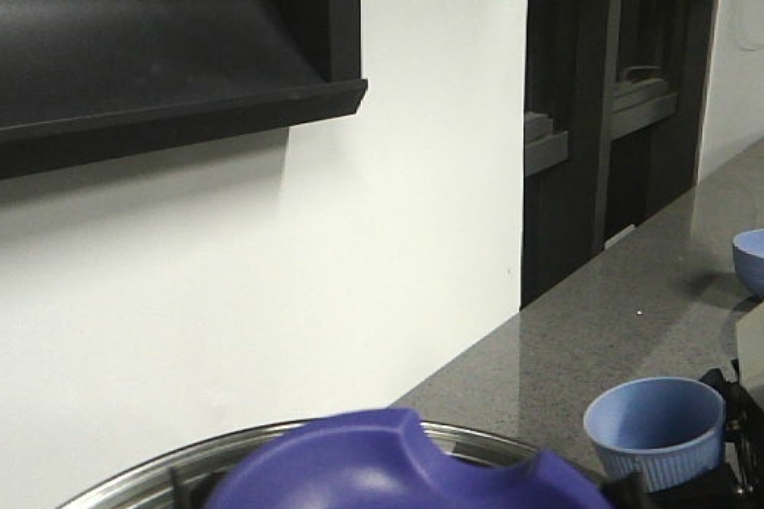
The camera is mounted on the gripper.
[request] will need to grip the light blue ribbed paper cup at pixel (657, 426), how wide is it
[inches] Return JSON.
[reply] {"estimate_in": 3.2}
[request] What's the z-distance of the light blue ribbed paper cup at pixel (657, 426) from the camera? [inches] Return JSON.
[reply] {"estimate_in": 19.2}
